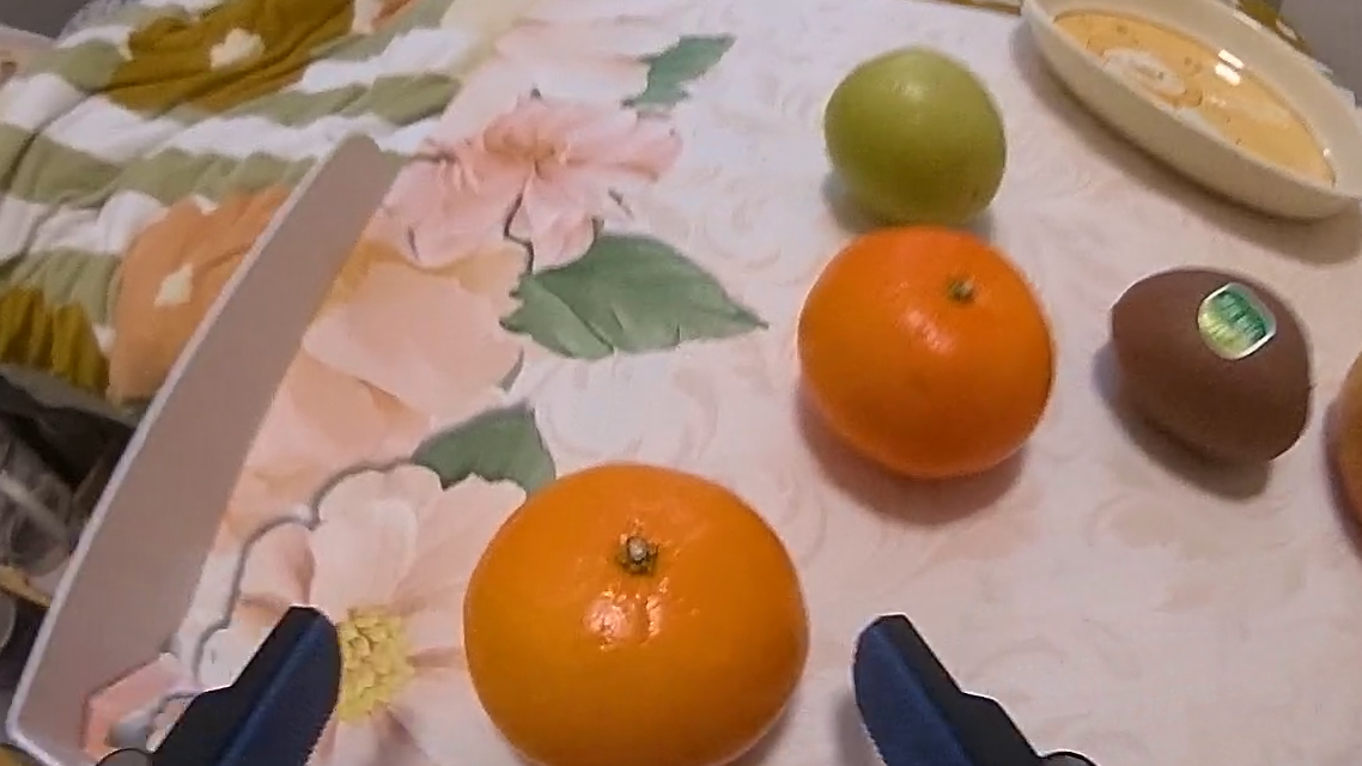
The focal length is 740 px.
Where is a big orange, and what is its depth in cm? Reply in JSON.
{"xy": [634, 624], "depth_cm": 10.5}
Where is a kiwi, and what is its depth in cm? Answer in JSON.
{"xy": [1211, 364], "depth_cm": 13.0}
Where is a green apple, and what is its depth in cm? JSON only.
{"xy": [913, 134], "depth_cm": 17.6}
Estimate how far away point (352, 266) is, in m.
0.217
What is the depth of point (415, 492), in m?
0.177
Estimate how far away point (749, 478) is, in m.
0.168
